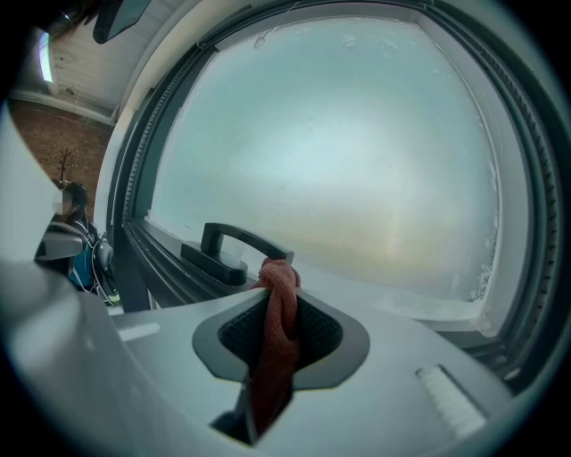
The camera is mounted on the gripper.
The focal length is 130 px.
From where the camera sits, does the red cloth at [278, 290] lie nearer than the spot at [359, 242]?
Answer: Yes
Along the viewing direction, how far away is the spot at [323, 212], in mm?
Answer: 139 mm
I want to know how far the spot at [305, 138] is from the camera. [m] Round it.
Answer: 0.15 m
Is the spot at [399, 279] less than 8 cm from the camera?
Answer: No
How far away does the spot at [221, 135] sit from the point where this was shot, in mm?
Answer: 206 mm
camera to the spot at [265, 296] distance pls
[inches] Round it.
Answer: 3 in
